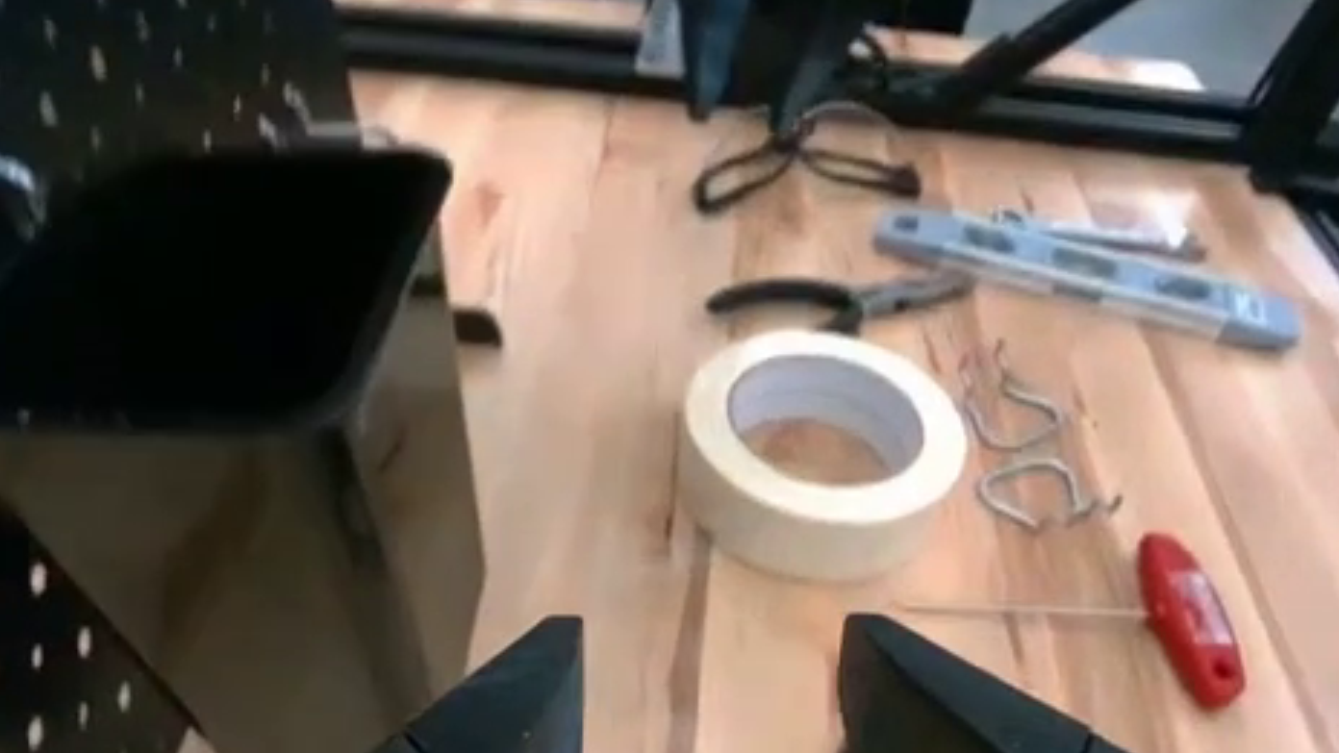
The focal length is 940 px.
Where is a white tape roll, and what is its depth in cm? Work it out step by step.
Position in the image: (812, 532)
Endpoints: (684, 412), (939, 497)
Apparent span = sqrt((939 - 684)^2 + (497 - 412)^2) = 269 px
Actual span ≈ 10.4 cm
Depth = focal length * actual span / apparent span = 940 * 10.4 / 269 = 36.3 cm
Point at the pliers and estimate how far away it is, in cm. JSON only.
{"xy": [875, 301], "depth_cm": 50.0}
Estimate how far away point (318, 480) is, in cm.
15.5
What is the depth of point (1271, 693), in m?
0.35
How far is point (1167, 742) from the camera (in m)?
0.33
